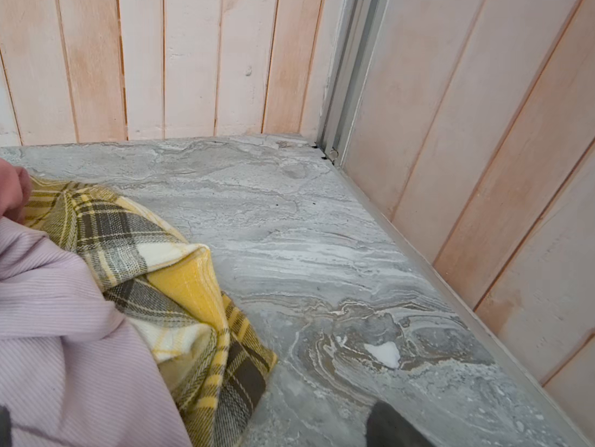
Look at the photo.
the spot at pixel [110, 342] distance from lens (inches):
6.3
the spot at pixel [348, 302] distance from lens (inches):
11.5
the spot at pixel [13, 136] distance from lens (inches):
14.9
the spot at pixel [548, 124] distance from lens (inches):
13.1
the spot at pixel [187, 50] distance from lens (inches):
16.6
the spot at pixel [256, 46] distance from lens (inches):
17.9
